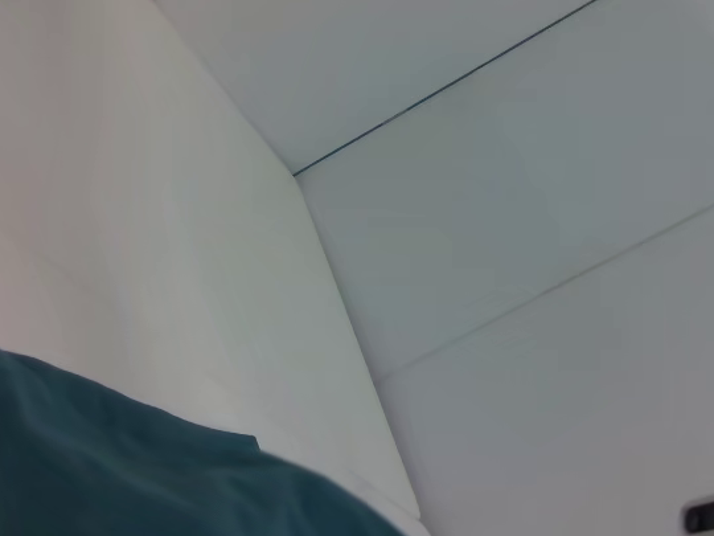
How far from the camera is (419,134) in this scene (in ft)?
3.914

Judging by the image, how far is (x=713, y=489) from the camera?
830mm

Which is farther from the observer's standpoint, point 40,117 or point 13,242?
point 40,117

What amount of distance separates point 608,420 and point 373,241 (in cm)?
41.0

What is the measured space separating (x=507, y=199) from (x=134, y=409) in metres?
0.748

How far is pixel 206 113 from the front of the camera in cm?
92.9

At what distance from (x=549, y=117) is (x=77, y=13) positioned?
25.94 inches

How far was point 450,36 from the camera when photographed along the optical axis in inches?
44.60

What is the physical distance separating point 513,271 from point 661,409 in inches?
9.83

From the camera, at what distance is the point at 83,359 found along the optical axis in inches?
16.32

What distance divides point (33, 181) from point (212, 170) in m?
0.370

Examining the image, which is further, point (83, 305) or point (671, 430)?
point (671, 430)

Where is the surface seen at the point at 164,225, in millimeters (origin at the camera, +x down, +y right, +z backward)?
(-32, -148, -619)

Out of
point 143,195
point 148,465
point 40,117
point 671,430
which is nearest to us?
point 148,465

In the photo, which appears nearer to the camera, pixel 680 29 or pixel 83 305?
pixel 83 305

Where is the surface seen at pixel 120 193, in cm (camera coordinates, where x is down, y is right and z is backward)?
(-5.2, -16.7, -57.2)

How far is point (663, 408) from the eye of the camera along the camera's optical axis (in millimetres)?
891

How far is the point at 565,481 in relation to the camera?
2.947 feet

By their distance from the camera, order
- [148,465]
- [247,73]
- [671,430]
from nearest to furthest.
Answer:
1. [148,465]
2. [671,430]
3. [247,73]

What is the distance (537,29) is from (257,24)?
1.365 ft

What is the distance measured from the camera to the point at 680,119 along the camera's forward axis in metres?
1.031

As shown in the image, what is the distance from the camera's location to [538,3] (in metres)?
1.136

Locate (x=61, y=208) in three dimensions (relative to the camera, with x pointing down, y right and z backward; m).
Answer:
(-0.035, -0.173, -0.477)
